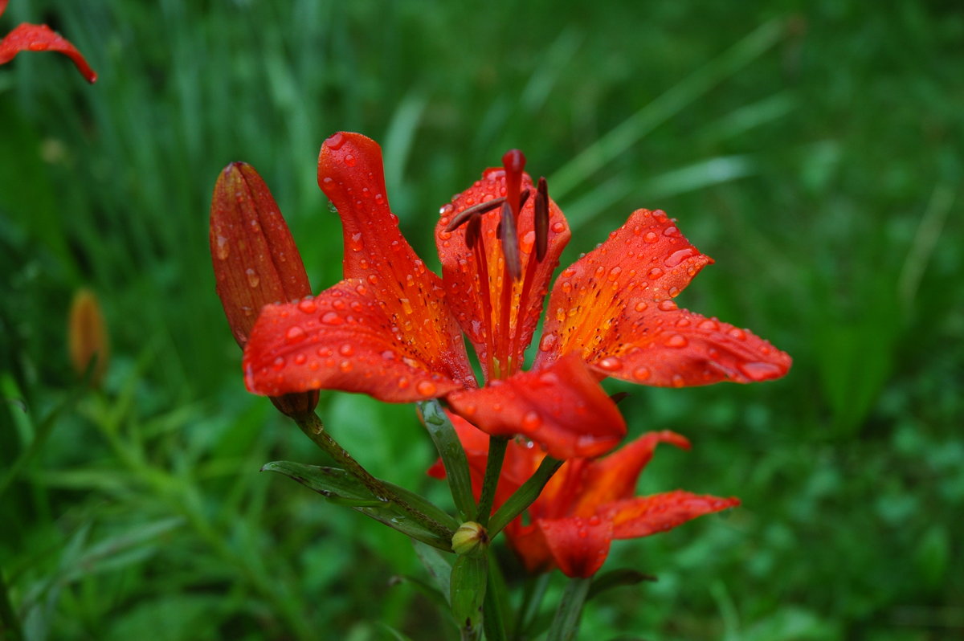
- How wide do my fingers need to spread to hold the thin green leaf seen at (367, 501)?
- 8 mm.
- Distance, the thin green leaf seen at (367, 501) to the unopened red flower bud seen at (255, 261)?
A: 57 mm B: 34 mm
- A
- How big is the unopened red flower bud seen at (255, 261) along its longest side?
A: 39 mm B: 56 mm
- B
- Hey, how wide's the unopened red flower bud seen at (255, 261)?
- 18 mm.
- How far back from the lens is the red flower at bottom seen at (582, 502)?
A: 337 mm B: 3165 mm C: 711 mm D: 1500 mm
- A
